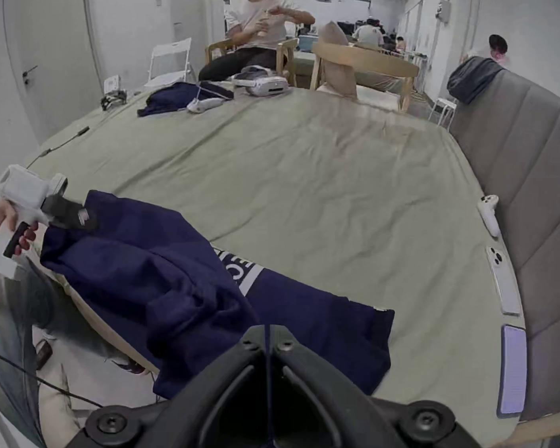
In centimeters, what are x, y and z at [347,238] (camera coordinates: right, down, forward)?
(11.2, 2.4, 36.8)

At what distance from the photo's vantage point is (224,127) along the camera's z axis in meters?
0.62

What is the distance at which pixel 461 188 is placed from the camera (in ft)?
1.62

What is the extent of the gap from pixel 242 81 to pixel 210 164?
0.61 m

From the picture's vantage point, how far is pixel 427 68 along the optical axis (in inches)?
117.82

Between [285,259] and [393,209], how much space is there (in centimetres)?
24.8

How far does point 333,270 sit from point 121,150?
0.68m

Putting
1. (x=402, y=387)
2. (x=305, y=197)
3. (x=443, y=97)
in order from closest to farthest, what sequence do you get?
(x=402, y=387) → (x=305, y=197) → (x=443, y=97)

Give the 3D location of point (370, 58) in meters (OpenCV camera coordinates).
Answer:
(0.395, -0.701, 0.749)

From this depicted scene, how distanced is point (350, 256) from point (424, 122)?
89.5cm

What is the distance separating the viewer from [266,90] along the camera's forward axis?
834 millimetres

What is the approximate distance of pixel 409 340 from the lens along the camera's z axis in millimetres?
252

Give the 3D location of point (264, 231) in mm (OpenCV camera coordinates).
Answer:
(-25, 13, 371)

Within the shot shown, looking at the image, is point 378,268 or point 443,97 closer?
point 378,268

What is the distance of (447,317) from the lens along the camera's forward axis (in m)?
0.27

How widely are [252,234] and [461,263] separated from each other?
39.5 cm

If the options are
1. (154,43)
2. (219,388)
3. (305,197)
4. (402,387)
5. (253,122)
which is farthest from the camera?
(154,43)

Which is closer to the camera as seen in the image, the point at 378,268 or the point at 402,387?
the point at 402,387

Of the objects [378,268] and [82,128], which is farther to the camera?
[82,128]

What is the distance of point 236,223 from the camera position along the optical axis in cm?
38.2

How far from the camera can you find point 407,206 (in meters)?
0.43

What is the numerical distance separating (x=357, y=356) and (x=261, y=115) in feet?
2.33

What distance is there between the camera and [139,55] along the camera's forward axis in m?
1.76
